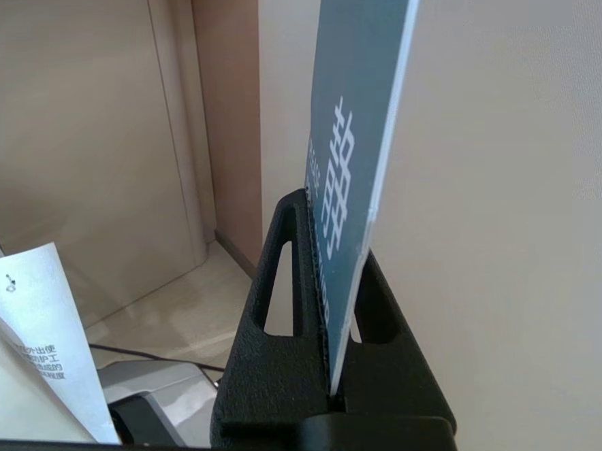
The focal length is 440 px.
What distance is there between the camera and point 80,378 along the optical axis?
247 mm

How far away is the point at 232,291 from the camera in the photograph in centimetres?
111.3

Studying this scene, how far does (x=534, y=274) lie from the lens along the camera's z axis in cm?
45.1

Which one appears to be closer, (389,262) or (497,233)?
(497,233)

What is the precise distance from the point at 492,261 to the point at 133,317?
0.887 m

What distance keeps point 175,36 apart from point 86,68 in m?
0.187

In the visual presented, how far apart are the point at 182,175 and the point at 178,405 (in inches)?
20.41

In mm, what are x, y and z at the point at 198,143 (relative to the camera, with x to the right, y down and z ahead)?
(-248, -197, 1035)

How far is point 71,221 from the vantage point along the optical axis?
850 millimetres

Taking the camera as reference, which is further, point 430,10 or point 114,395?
point 114,395

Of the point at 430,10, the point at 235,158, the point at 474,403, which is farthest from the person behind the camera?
the point at 235,158

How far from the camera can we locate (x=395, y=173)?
52.4 cm

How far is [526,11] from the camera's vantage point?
1.125ft

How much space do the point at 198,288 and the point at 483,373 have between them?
29.46 inches

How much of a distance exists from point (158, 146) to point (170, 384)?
19.16 inches

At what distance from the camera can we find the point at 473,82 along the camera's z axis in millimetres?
400

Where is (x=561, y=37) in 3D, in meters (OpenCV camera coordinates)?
(0.190, -0.139, 0.334)

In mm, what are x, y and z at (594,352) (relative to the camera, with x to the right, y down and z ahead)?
(286, 125, 446)

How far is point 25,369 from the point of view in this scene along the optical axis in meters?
0.232

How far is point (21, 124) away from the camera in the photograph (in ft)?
2.294

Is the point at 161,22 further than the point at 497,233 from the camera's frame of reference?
Yes

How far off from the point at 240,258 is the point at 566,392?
826mm

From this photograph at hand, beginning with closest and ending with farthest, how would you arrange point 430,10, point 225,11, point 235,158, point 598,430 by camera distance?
point 430,10
point 598,430
point 225,11
point 235,158
